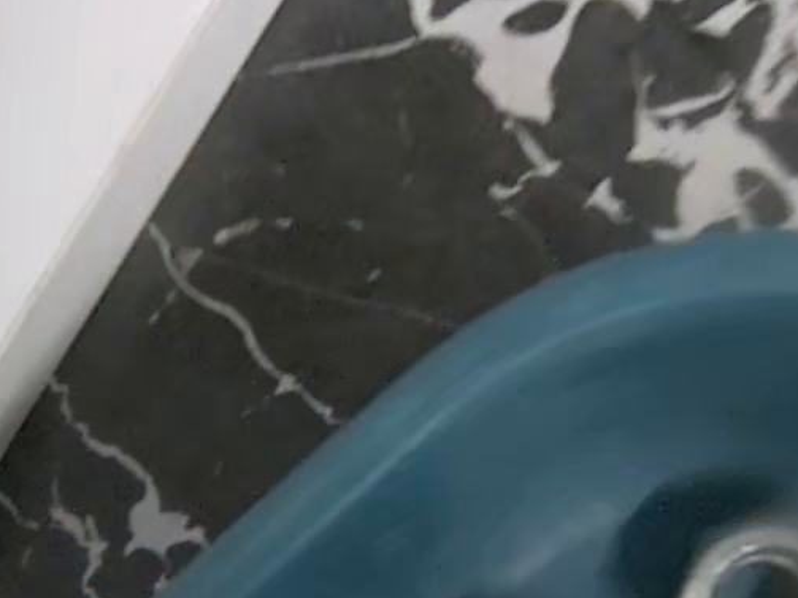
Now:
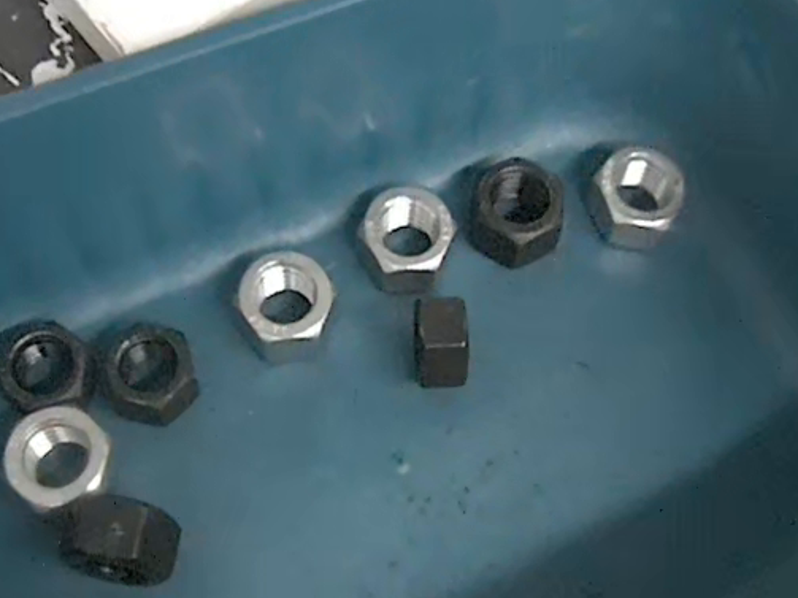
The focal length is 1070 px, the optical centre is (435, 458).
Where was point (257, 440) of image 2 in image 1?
out of view
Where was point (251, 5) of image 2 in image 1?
out of view
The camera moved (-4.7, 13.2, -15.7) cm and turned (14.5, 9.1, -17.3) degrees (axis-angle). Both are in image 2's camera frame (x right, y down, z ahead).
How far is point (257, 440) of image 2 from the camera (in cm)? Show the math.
In image 1: out of view, so can't triangulate
Depth ≈ 27.0 cm
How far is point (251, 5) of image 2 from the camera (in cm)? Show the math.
In image 1: out of view, so can't triangulate
Depth ≈ 30.0 cm
